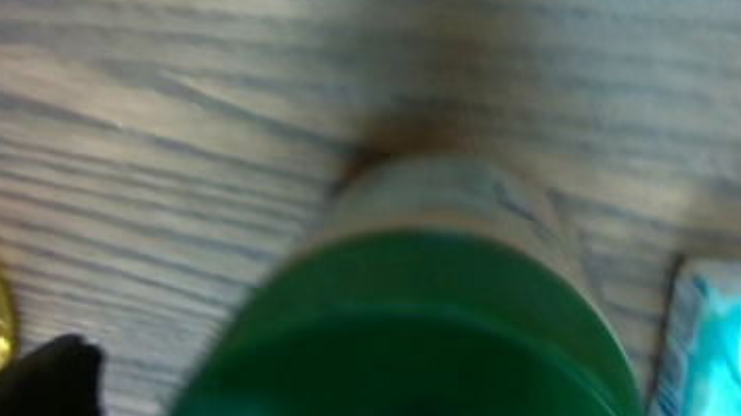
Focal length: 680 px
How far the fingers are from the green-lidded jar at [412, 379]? 1.0 inches.
